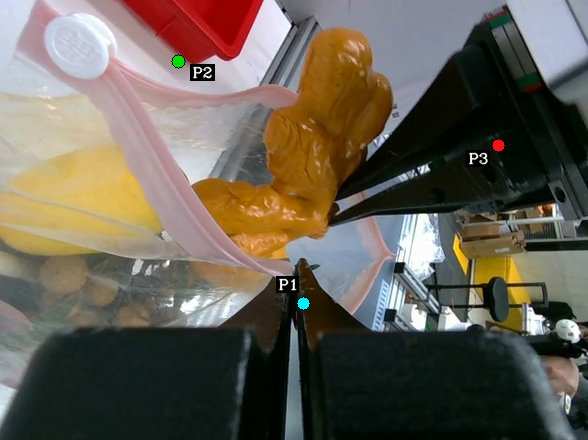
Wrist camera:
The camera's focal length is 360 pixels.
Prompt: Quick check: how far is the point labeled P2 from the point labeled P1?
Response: ~0.458 meters.

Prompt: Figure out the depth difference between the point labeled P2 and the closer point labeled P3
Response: ~0.326 meters.

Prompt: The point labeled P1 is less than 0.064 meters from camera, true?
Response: No.

